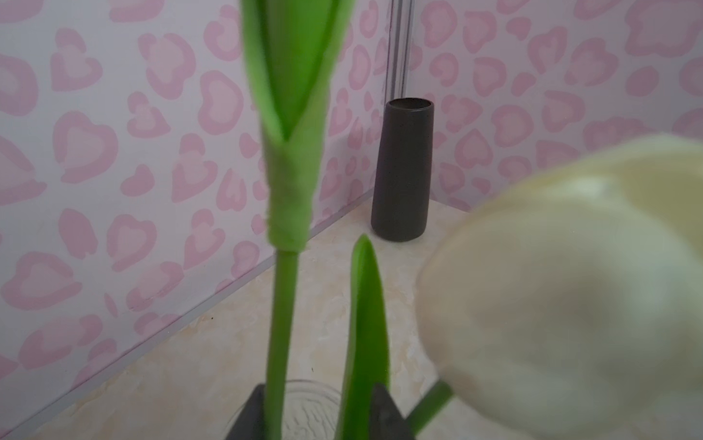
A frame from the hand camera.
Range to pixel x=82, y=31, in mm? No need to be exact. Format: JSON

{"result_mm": 272}

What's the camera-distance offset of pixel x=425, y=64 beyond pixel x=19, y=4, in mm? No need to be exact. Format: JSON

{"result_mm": 431}

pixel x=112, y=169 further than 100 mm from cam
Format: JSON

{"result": true}

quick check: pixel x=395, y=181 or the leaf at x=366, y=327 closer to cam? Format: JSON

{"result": "leaf at x=366, y=327"}

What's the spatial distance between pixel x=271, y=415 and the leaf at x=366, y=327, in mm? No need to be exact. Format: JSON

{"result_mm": 34}

